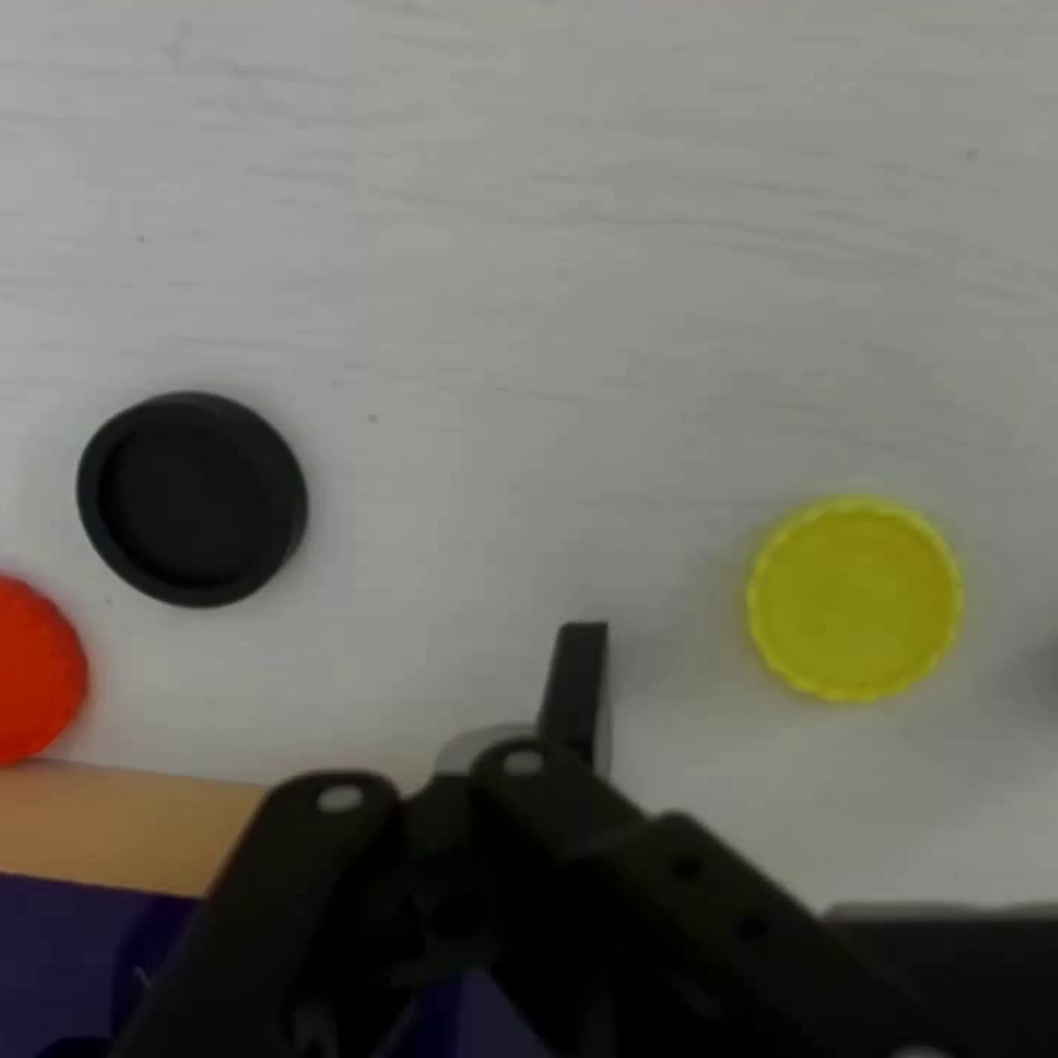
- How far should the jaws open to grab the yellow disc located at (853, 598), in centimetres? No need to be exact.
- That'd be about 3 cm.
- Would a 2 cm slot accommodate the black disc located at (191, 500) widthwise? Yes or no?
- no
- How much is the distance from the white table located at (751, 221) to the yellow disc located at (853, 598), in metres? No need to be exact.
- Straight line: 0.06 m.
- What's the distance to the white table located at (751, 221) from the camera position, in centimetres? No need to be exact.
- Estimated at 15 cm.
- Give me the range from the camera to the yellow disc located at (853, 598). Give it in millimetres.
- Depth: 161 mm.
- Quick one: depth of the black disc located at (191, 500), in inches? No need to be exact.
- 6 in.
